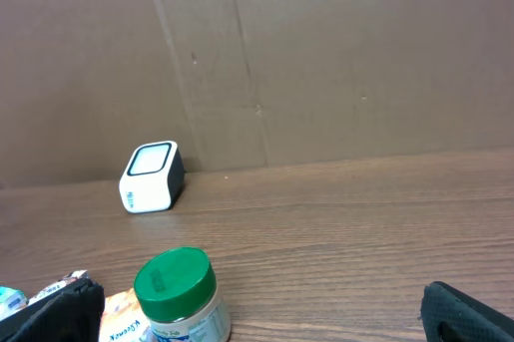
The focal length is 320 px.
Which side, left or right, should the arm veer to avoid clipping the jar?

Right.

Suppose a fan blew on the jar from the side that faces the centre of the picture. Which way would it get pushed, left or right?

Left.

Seen from the camera, would moving rightward make the gripper's sideways miss of the packet @ <126, 335> worse?

Yes.

Which side of the photo is the packet @ <126, 335> on, right or left?

Left.

